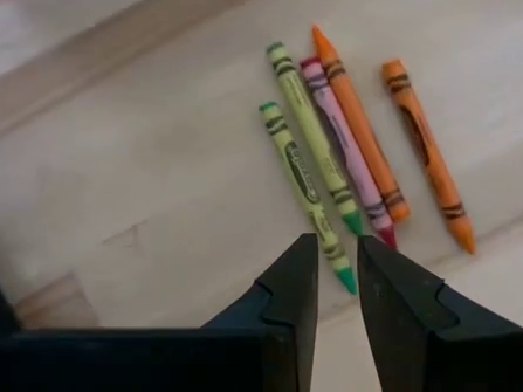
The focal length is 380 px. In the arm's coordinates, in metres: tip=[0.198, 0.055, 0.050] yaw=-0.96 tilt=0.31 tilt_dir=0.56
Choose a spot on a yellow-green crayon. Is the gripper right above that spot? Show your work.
Yellow-green crayon: at (307, 193)
Going straight down, the gripper lands at: (325, 222)
Error right in the picture ≈ -0.008 m
Error up in the picture ≈ 0.013 m
Picture right, in the arm's axes = (cos(yaw), sin(yaw)) = (cos(-0.96), sin(-0.96)) = (0.574, -0.819)
Picture up, in the arm's axes = (-sin(yaw), cos(yaw)) = (0.819, 0.574)
Move = error right * picture right + error up * picture up = -0.008 * (0.574, -0.819) + 0.013 * (0.819, 0.574) = (0.006, 0.014) m
Target = tip + move = (0.198, 0.055) + (0.006, 0.014) = (0.204, 0.069) m
Distance to move = sqrt(0.006^2 + 0.014^2) = 0.015 m
Lined up (within 0.02 m)? 0.015 < 0.02, so yes
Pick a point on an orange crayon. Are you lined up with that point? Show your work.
Orange crayon: at (392, 71)
Going straight down, the gripper lands at: (325, 222)
Error right in the picture ≈ 0.029 m
Error up in the picture ≈ 0.065 m
Picture right, in the arm's axes = (cos(yaw), sin(yaw)) = (cos(-0.96), sin(-0.96)) = (0.574, -0.819)
Picture up, in the arm's axes = (-sin(yaw), cos(yaw)) = (0.819, 0.574)
Move = error right * picture right + error up * picture up = 0.029 * (0.574, -0.819) + 0.065 * (0.819, 0.574) = (0.070, 0.014) m
Target = tip + move = (0.198, 0.055) + (0.070, 0.014) = (0.268, 0.069) m
Distance to move = sqrt(0.070^2 + 0.014^2) = 0.071 m
Lined up (within 0.02 m)? 0.071 >= 0.02, so no
